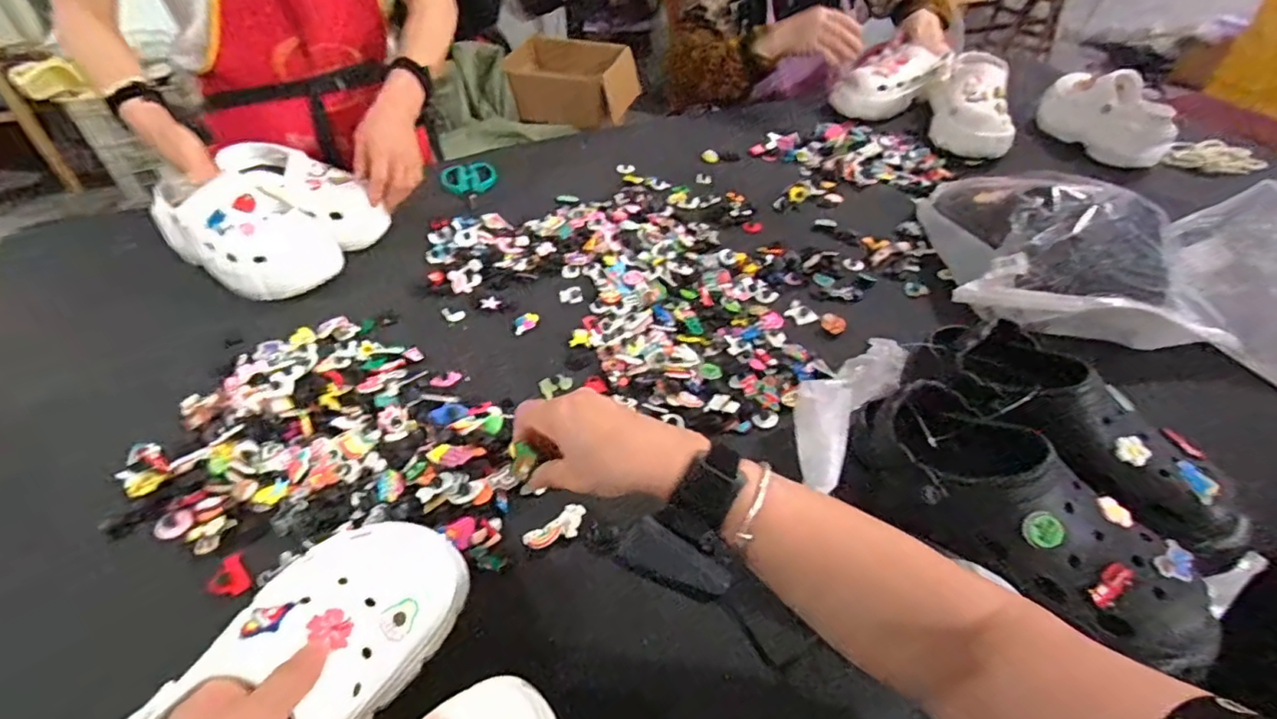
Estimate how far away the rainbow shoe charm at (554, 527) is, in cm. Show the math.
Edge pixels: (528, 548), (586, 509)
Actual size ≈ 5.9 cm
Size in the image = √((586 - 528)² + (548 - 509)²) = 70 px
Focal length ≈ 590 px
Distance from the camera = focal length × actual size / size in the image = 590 × 5.9 / 70 = 49.7 cm
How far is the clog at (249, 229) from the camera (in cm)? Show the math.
Edge pixels: (156, 188), (319, 286)
Actual size ≈ 23.6 cm
Size in the image = √((319 - 156)² + (286 - 188)²) = 190 px
Distance from the camera = focal length × actual size / size in the image = 590 × 23.6 / 190 = 73.3 cm
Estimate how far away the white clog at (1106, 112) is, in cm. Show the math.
Edge pixels: (1034, 116), (1175, 116)
Actual size ≈ 25.6 cm
Size in the image = 1175 - 1034 = 141 px
Distance from the camera = focal length × actual size / size in the image = 590 × 25.6 / 141 = 107.1 cm
